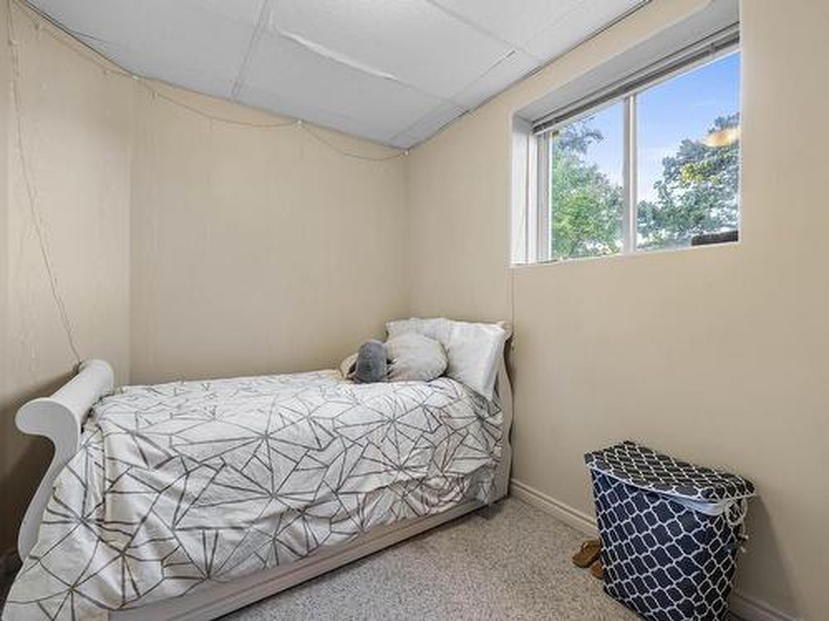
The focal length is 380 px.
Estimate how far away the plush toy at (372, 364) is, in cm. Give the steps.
Edge pixels: (370, 339), (370, 383)
Physical size: about 24.1 cm
Size in the image = 383 - 339 = 44 px
Depth = focal length * physical size / size in the image = 380 * 24.1 / 44 = 208.1 cm
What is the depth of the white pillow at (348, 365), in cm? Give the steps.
Edge pixels: (354, 353), (348, 379)
Physical size: about 16.6 cm
Size in the image = sqrt((354 - 348)^2 + (379 - 353)^2) = 27 px
Depth = focal length * physical size / size in the image = 380 * 16.6 / 27 = 233.6 cm
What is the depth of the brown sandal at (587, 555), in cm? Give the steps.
Edge pixels: (587, 540), (587, 568)
Physical size: about 12.3 cm
Size in the image = 568 - 540 = 28 px
Depth = focal length * physical size / size in the image = 380 * 12.3 / 28 = 166.9 cm
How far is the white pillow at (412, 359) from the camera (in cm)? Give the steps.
Edge pixels: (388, 355), (447, 356)
Physical size: about 33.2 cm
Size in the image = sqrt((447 - 388)^2 + (356 - 355)^2) = 59 px
Depth = focal length * physical size / size in the image = 380 * 33.2 / 59 = 213.8 cm
